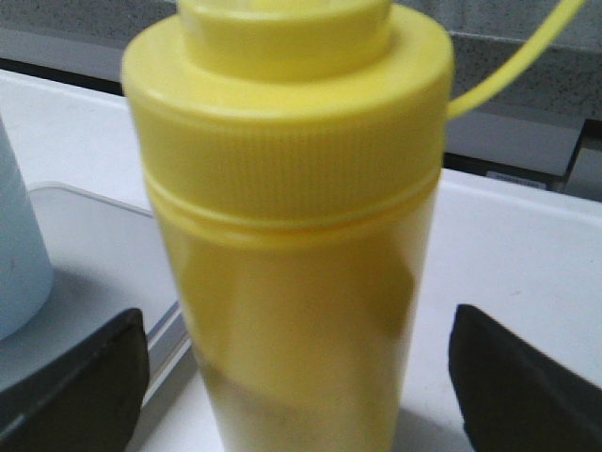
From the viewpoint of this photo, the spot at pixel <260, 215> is 7 cm away.
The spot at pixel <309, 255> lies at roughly 8 cm from the camera.
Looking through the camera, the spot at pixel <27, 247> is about 18 cm away.
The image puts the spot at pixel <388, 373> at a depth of 12 cm.
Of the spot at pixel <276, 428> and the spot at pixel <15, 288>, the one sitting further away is the spot at pixel <15, 288>.
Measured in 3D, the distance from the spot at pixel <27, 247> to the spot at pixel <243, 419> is 12 cm.
